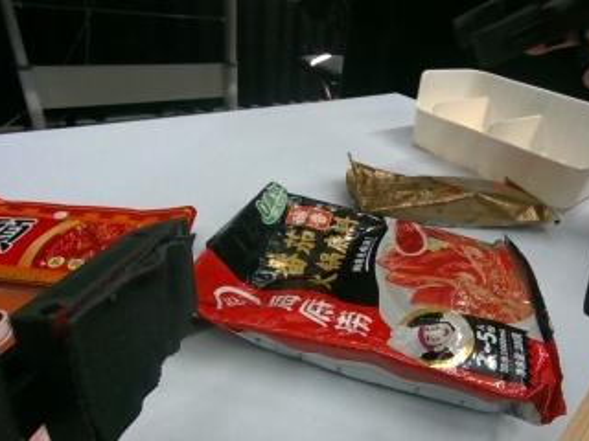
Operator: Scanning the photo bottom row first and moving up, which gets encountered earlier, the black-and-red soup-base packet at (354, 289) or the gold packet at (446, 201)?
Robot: the black-and-red soup-base packet
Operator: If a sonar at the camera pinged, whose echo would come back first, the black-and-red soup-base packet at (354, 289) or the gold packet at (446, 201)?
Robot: the black-and-red soup-base packet
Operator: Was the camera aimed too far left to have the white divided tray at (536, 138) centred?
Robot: yes
